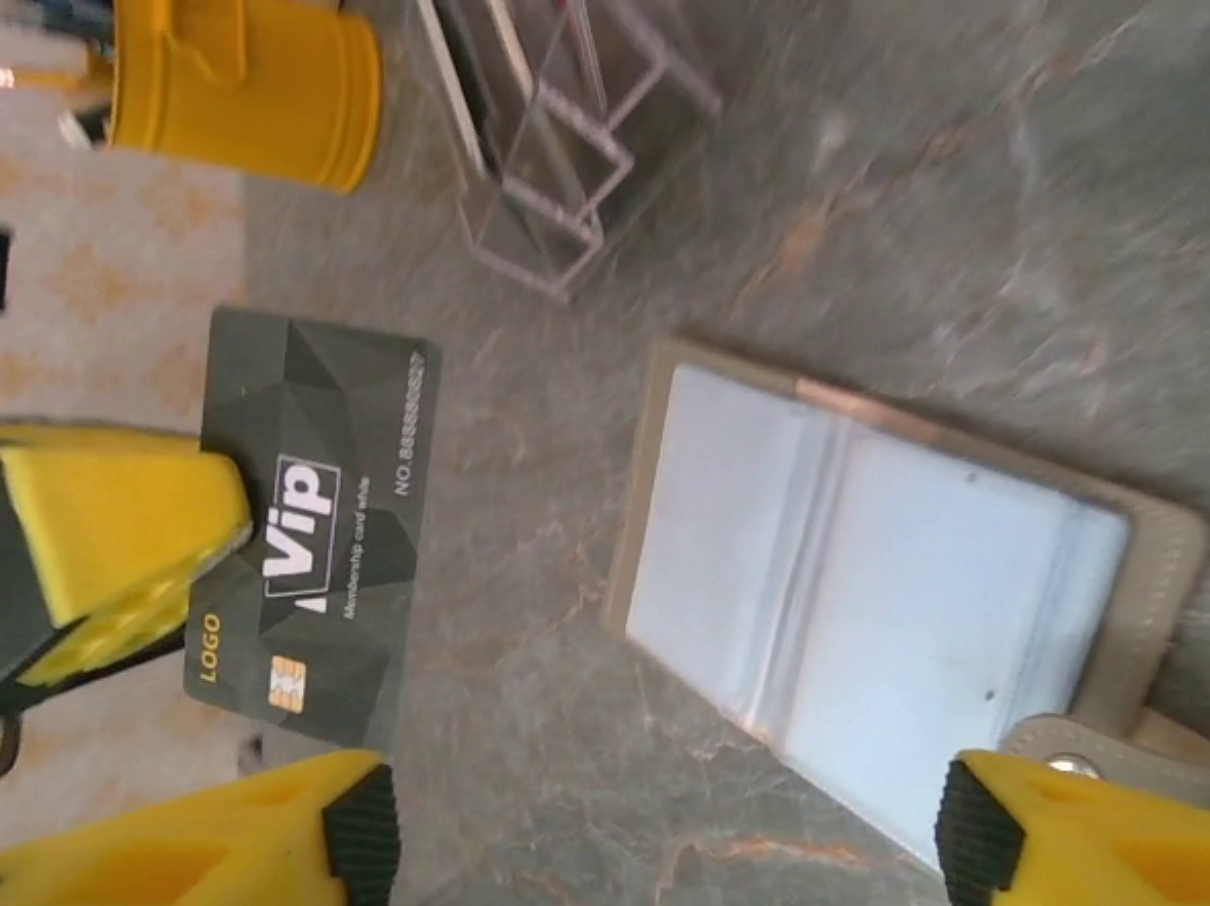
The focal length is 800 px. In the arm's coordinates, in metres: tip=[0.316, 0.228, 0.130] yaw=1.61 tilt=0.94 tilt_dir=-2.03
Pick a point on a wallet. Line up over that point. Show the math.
Wallet: at (870, 585)
Going straight down, the gripper lands at: (1067, 641)
Gap right in the image ≈ -0.047 m
Gap up in the image ≈ 0.005 m
Image right, in the arm's axes = (cos(yaw), sin(yaw)) = (cos(1.61), sin(1.61)) = (-0.039, 0.999)
Image up, in the arm's axes = (-sin(yaw), cos(yaw)) = (-0.999, -0.039)
Move = gap right * image right + gap up * image up = -0.047 * (-0.039, 0.999) + 0.005 * (-0.999, -0.039) = (-0.003, -0.047) m
Target = tip + move = (0.316, 0.228) + (-0.003, -0.047) = (0.313, 0.181) m
Distance to move = sqrt((-0.003)^2 + (-0.047)^2) = 0.047 m
Lined up to begin with (within 0.02 m)? 0.047 >= 0.02, so no
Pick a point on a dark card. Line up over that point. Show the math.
Dark card: at (308, 525)
Going straight down, the gripper lands at: (1067, 641)
Gap right in the image ≈ -0.099 m
Gap up in the image ≈ 0.023 m
Image right, in the arm's axes = (cos(yaw), sin(yaw)) = (cos(1.61), sin(1.61)) = (-0.039, 0.999)
Image up, in the arm's axes = (-sin(yaw), cos(yaw)) = (-0.999, -0.039)
Move = gap right * image right + gap up * image up = -0.099 * (-0.039, 0.999) + 0.023 * (-0.999, -0.039) = (-0.019, -0.100) m
Target = tip + move = (0.316, 0.228) + (-0.019, -0.100) = (0.297, 0.128) m
Distance to move = sqrt((-0.019)^2 + (-0.100)^2) = 0.102 m
Lined up to begin with (within 0.02 m)? 0.102 >= 0.02, so no
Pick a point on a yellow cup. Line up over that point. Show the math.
Yellow cup: at (247, 83)
Going straight down, the gripper lands at: (1067, 641)
Gap right in the image ≈ -0.349 m
Gap up in the image ≈ 0.208 m
Image right, in the arm's axes = (cos(yaw), sin(yaw)) = (cos(1.61), sin(1.61)) = (-0.039, 0.999)
Image up, in the arm's axes = (-sin(yaw), cos(yaw)) = (-0.999, -0.039)
Move = gap right * image right + gap up * image up = -0.349 * (-0.039, 0.999) + 0.208 * (-0.999, -0.039) = (-0.194, -0.357) m
Target = tip + move = (0.316, 0.228) + (-0.194, -0.357) = (0.122, -0.129) m
Distance to move = sqrt((-0.194)^2 + (-0.357)^2) = 0.406 m
Lined up to begin with (within 0.02 m)? 0.406 >= 0.02, so no
